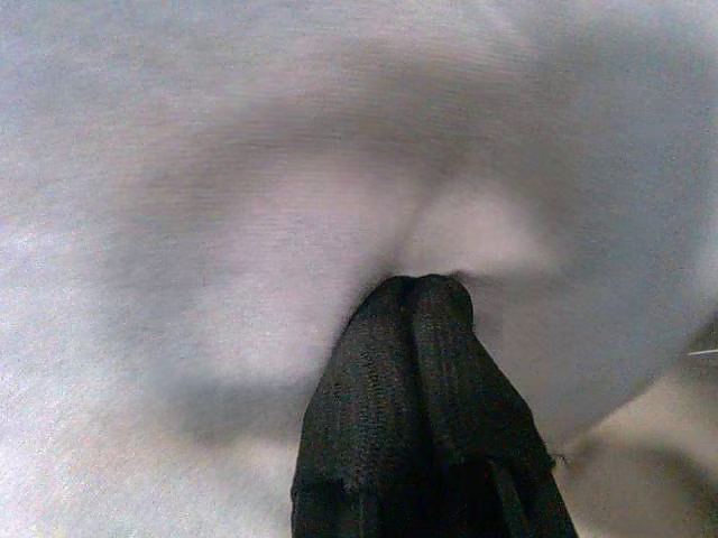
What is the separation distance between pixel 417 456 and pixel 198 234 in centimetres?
4.5

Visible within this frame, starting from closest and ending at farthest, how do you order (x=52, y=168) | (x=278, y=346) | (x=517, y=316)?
(x=52, y=168), (x=278, y=346), (x=517, y=316)

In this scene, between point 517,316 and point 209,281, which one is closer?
point 209,281

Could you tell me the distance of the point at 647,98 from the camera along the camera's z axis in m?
0.09

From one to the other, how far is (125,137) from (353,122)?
0.107 ft

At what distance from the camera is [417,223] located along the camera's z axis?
0.08m

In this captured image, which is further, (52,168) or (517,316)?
(517,316)

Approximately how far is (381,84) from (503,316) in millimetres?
64

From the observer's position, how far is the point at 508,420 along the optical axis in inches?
2.40

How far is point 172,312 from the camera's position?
0.07 meters

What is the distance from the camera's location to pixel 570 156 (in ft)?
0.30

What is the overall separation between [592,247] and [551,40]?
1.85 inches

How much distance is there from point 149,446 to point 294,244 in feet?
0.14

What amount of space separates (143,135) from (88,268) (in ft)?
0.07

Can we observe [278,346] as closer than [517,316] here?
Yes

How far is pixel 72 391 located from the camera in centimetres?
7.2

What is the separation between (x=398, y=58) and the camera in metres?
0.07

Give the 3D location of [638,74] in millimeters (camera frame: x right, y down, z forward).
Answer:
(55, -41, 90)

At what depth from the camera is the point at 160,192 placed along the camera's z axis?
0.06 metres

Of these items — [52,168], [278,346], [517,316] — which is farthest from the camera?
[517,316]

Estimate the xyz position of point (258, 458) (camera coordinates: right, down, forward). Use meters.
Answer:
(-0.020, 0.036, 0.087)

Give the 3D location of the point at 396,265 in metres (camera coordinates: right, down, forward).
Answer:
(0.006, -0.002, 0.087)

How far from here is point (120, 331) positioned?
0.230 feet
